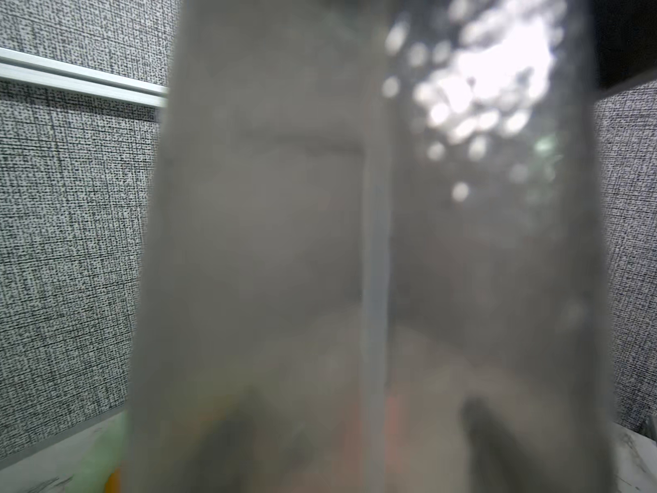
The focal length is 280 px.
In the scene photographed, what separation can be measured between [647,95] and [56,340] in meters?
0.983

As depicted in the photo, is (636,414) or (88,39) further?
(636,414)

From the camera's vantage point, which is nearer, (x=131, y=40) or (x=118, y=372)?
(x=131, y=40)

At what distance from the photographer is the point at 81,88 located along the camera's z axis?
375 mm

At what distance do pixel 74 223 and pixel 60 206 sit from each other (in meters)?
0.025

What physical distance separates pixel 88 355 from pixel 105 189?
24.4cm

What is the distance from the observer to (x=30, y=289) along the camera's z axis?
402mm

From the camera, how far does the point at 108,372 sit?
0.480 m

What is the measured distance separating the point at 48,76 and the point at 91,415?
458 mm

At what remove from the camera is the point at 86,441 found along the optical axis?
41.7 cm

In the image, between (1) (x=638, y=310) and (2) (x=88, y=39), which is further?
(1) (x=638, y=310)

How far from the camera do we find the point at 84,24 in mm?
379

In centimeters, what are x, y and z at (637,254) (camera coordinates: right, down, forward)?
(54.2, 1.2, 43.2)

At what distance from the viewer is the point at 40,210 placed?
1.290 ft

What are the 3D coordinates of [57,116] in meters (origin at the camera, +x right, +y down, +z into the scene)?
(-0.343, -0.155, 0.384)

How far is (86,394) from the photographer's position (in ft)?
1.522

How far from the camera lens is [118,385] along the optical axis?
492mm
